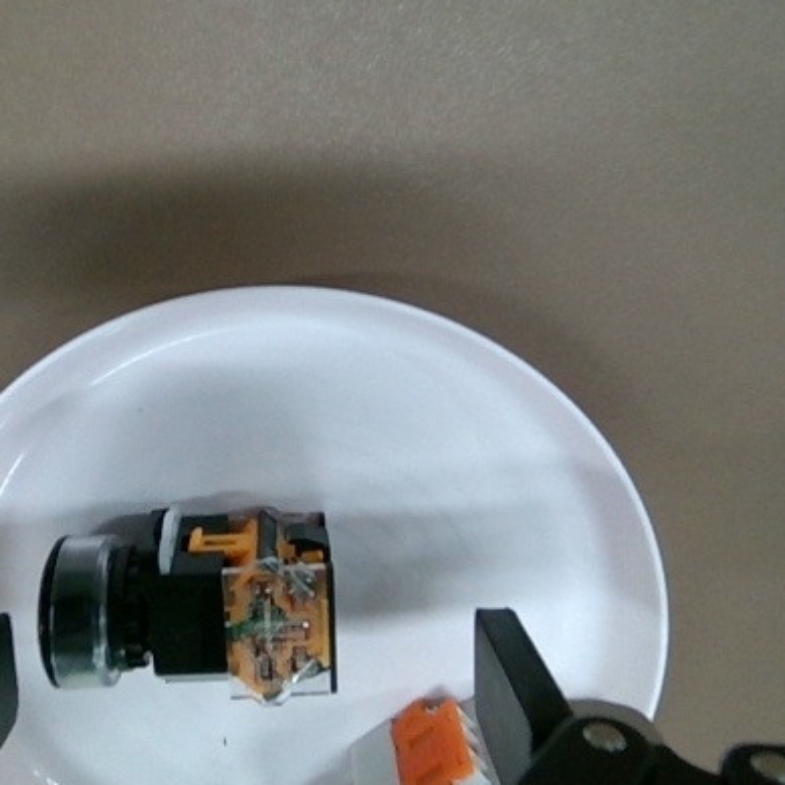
Relative to my gripper, is the white plate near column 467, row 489 on the left or the right?
right
Along the direction of approach, how far does the white plate lie ahead of the tips (cm)?
~3.4 centimetres
